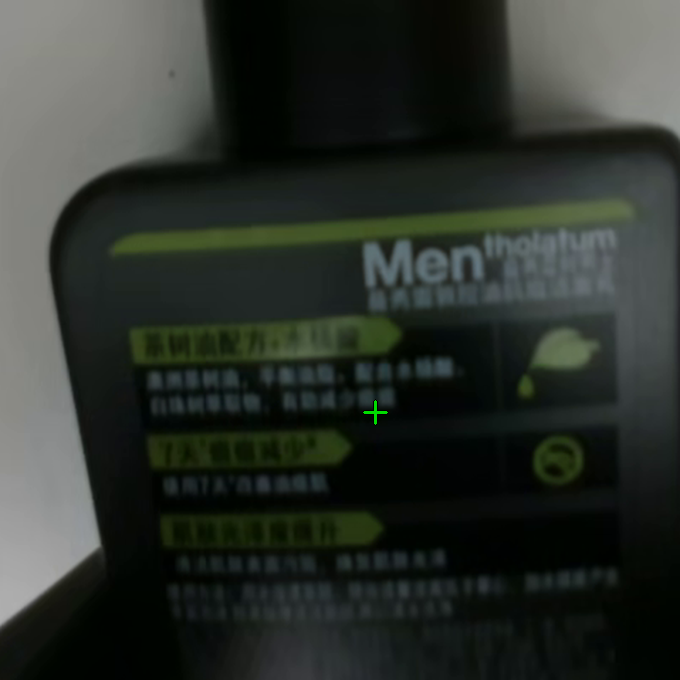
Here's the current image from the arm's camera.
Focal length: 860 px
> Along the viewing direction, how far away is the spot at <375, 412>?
80 millimetres
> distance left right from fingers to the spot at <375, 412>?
5 millimetres left
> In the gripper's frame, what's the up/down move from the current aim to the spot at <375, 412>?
39 millimetres up
